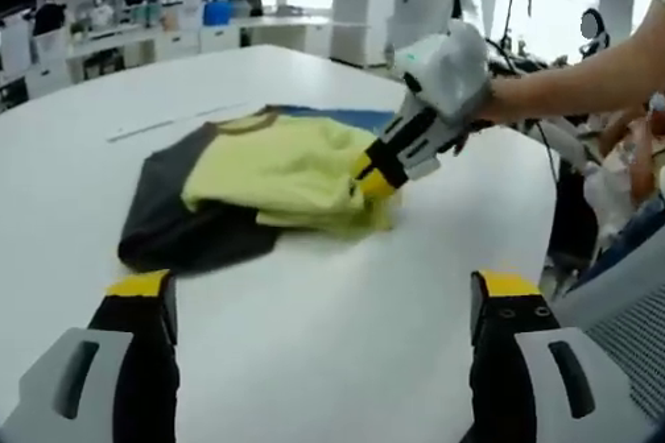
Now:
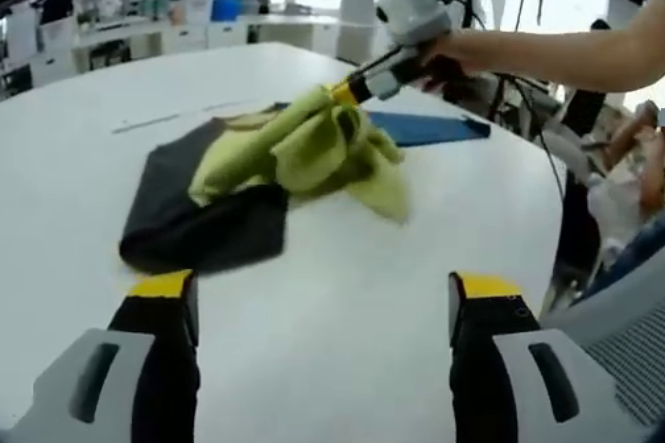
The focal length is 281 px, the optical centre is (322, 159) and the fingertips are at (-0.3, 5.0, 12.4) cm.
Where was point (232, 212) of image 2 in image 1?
[225, 215]
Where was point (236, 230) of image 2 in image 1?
[230, 231]
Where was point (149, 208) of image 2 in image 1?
[144, 213]
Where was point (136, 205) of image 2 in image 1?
[133, 210]
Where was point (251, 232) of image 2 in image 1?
[244, 233]
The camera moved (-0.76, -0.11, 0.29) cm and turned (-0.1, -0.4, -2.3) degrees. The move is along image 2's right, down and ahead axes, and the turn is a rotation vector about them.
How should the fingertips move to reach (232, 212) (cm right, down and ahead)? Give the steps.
Same point in image 1: (225, 215)
Lens distortion: small
With the camera's turn undone = (225, 215) rotated by (0.1, 0.4, 2.3) degrees = (225, 210)
Disparity in x = 225 - 232 = -7 px, too small to triangulate
Depth ≈ 25.7 cm
Right of the camera ≈ -8.6 cm
Down from the camera ≈ 5.2 cm
Offset = (right, down, depth) - fingertips = (-8.6, 5.2, 25.7) - (-0.3, 5.0, 12.4) = (-8.3, 0.2, 13.3) cm
If I closed now, would that point be between the fingertips? no
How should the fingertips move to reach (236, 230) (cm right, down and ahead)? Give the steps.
Same point in image 1: (230, 231)
Lens distortion: small
With the camera's turn undone = (230, 231) rotated by (0.1, 0.4, 2.3) degrees = (229, 227)
Disparity in x = 229 - 236 = -7 px, too small to triangulate
Depth ≈ 24.4 cm
Right of the camera ≈ -7.9 cm
Down from the camera ≈ 6.5 cm
Offset = (right, down, depth) - fingertips = (-7.9, 6.5, 24.4) - (-0.3, 5.0, 12.4) = (-7.6, 1.5, 12.0) cm
If I closed now, would that point be between the fingertips? no
